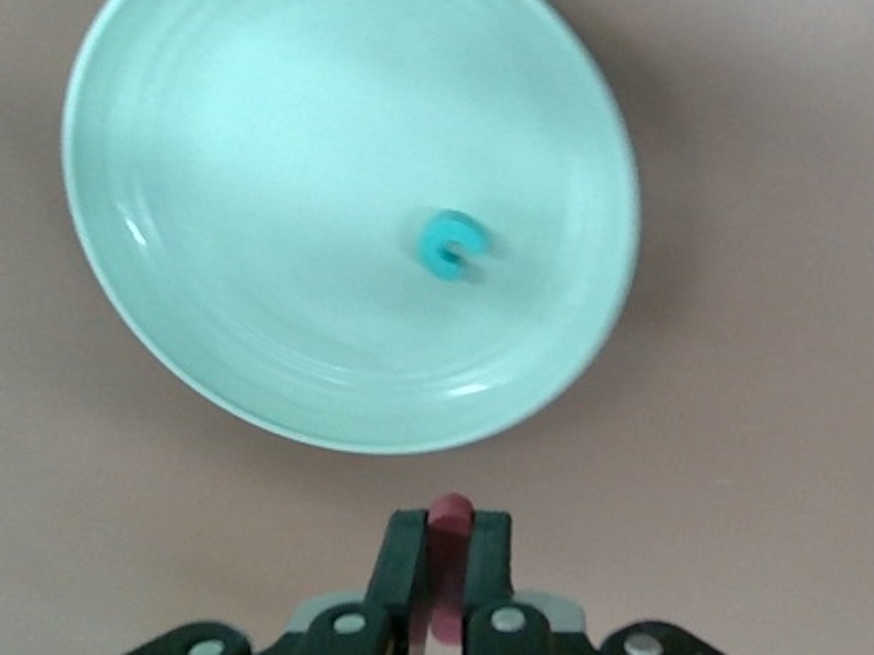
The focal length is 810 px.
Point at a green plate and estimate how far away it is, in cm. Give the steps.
Pixel: (347, 153)
Opposite edges: (84, 46), (616, 312)
Size in pixels = sqrt((616 - 84)^2 + (312 - 46)^2) = 595 px
True size: about 19.4 cm
Distance = focal length * true size / size in pixels = 810 * 19.4 / 595 = 26.4 cm
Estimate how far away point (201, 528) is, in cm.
37.7
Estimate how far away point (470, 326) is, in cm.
30.6
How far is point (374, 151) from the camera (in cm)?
28.4
